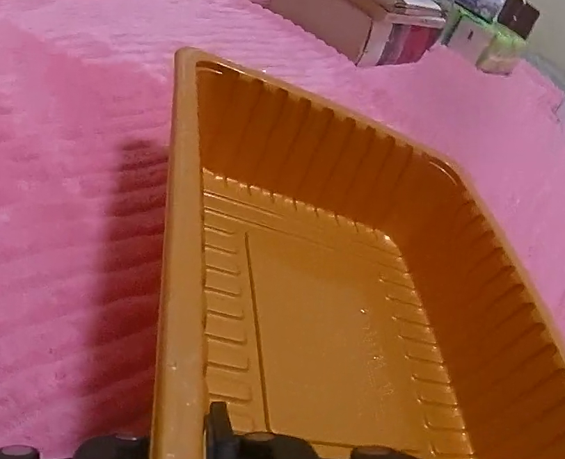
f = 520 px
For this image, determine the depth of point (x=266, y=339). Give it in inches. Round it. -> About 9 inches.
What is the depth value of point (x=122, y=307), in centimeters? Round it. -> Point (x=122, y=307) sits about 21 centimeters away.
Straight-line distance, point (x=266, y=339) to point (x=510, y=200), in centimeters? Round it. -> It comes to 38 centimeters.
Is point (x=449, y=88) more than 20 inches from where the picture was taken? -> yes
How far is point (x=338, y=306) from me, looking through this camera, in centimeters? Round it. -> The camera is 27 centimeters from point (x=338, y=306).
